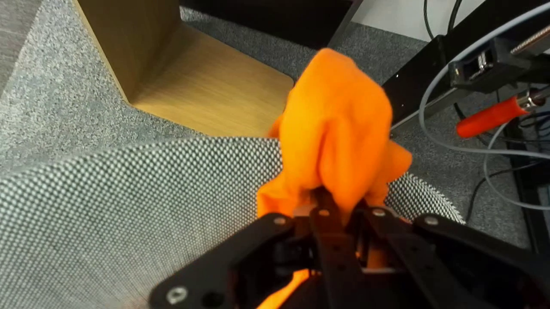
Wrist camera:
1. Tell me if the spot at (x=347, y=245) is nearer to the camera than 40 mm.
No
2. Tell me if the cloth at (x=335, y=124) is nearer to the camera than 260 mm.
Yes
3. Tell me if the spot at (x=359, y=232) is nearer to the camera than 81 mm.
No
4. Tell me if the spot at (x=155, y=174) is nearer to the camera than 200 mm.
Yes
5. Tell me if the spot at (x=388, y=230) is nearer to the camera than 200 mm.
Yes
6. Tell me if the spot at (x=163, y=182) is nearer to the camera than 300 mm.
Yes
